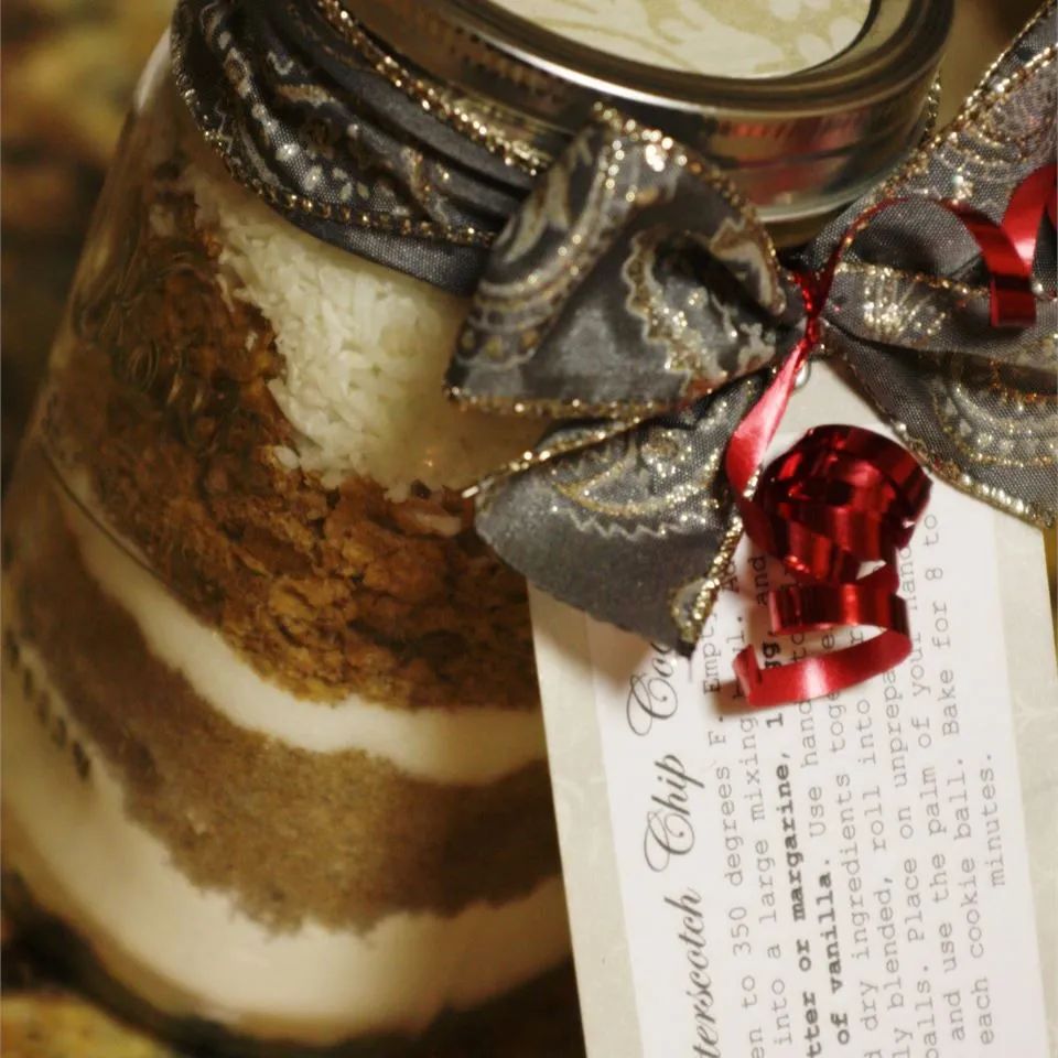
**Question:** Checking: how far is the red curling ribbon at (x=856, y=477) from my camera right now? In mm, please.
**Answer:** about 286 mm

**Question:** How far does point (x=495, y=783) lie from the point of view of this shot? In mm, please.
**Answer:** about 329 mm

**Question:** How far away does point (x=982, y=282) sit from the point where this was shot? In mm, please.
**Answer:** about 292 mm

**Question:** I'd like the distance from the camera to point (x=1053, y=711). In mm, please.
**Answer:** about 308 mm

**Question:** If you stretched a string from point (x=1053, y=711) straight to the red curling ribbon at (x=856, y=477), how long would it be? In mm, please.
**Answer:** about 49 mm

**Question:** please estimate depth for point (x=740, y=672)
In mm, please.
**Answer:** about 290 mm

